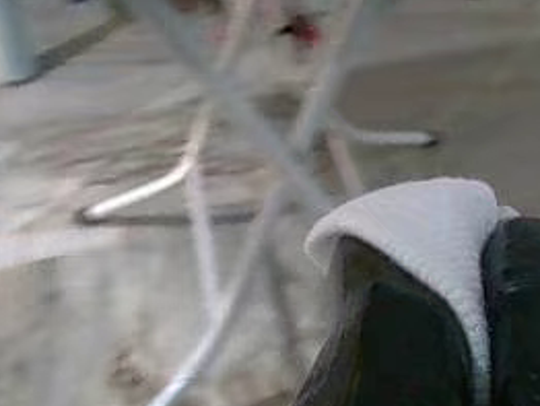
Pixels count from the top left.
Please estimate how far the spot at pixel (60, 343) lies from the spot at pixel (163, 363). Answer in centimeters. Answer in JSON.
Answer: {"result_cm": 14.8}
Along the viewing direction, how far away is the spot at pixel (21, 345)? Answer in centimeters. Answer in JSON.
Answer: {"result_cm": 116.9}
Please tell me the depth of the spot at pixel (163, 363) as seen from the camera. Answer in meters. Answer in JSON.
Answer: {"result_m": 1.109}
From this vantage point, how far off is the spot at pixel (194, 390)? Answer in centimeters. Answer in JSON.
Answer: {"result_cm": 107.0}
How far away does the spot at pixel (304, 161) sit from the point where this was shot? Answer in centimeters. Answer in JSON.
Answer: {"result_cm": 83.7}
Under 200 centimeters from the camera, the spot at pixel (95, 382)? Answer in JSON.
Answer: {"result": true}
